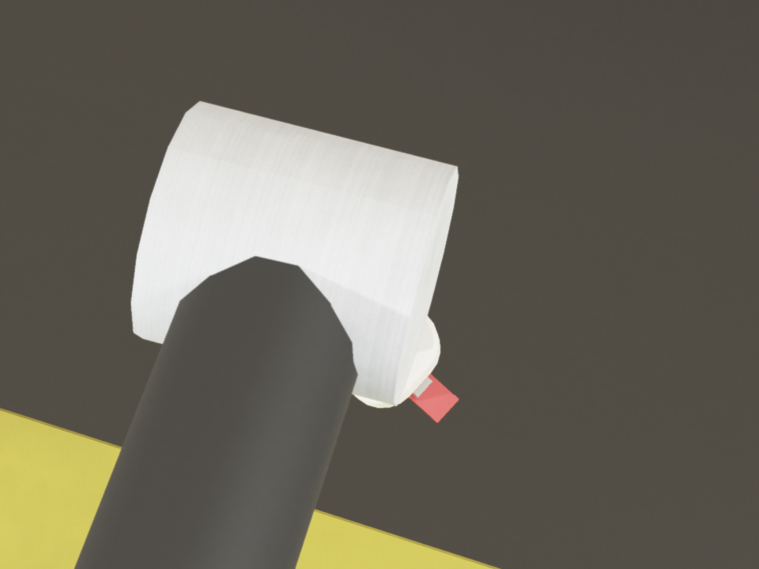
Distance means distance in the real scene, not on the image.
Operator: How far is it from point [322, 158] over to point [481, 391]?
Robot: 1.49 m.
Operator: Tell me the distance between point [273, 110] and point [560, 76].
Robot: 0.34 m.
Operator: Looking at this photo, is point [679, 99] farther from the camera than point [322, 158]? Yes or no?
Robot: Yes.
